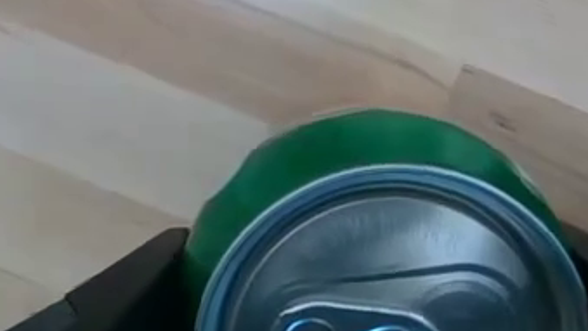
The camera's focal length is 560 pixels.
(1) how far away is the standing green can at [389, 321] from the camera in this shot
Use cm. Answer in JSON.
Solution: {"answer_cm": 7.7}
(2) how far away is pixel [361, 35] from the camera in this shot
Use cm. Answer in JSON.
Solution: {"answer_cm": 18.8}
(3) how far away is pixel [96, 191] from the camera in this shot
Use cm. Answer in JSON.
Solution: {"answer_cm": 20.2}
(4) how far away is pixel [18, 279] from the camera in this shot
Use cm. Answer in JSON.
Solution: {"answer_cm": 21.0}
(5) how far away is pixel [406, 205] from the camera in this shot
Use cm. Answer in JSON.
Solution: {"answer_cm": 7.8}
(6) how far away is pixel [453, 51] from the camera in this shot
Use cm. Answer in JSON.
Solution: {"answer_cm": 18.7}
